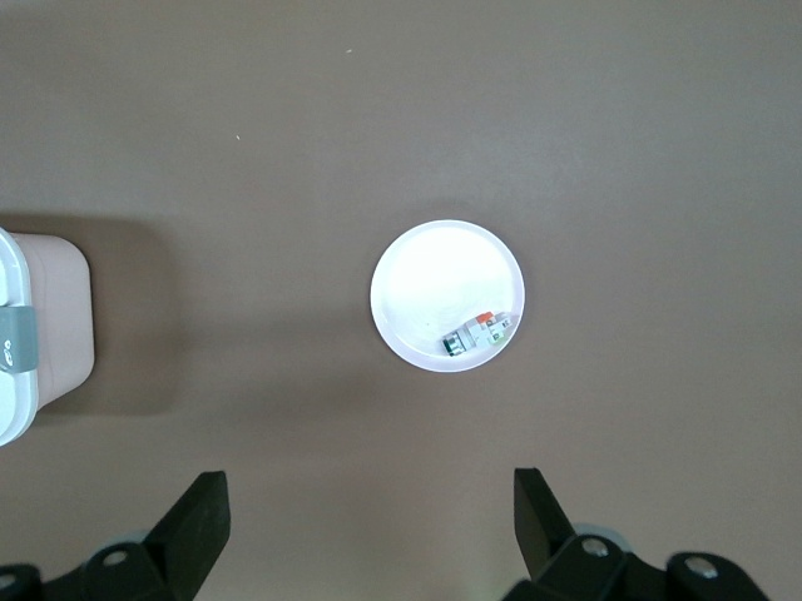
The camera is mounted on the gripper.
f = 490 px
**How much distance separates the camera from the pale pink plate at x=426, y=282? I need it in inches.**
22.7

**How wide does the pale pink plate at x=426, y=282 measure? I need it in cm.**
18.1

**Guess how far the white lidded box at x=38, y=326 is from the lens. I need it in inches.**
19.6

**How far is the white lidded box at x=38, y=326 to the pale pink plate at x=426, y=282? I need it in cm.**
41.7

